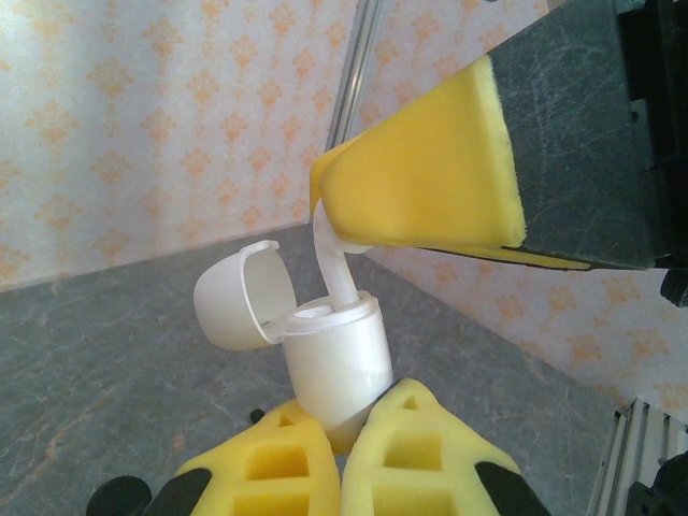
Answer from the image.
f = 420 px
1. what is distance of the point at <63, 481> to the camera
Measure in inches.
14.7 in
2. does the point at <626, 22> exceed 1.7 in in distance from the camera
yes
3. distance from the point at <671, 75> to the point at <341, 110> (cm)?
88.2 cm
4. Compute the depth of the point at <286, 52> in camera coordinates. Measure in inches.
29.9 in
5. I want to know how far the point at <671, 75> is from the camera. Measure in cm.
8.6 cm
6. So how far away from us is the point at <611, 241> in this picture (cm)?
8.1 cm
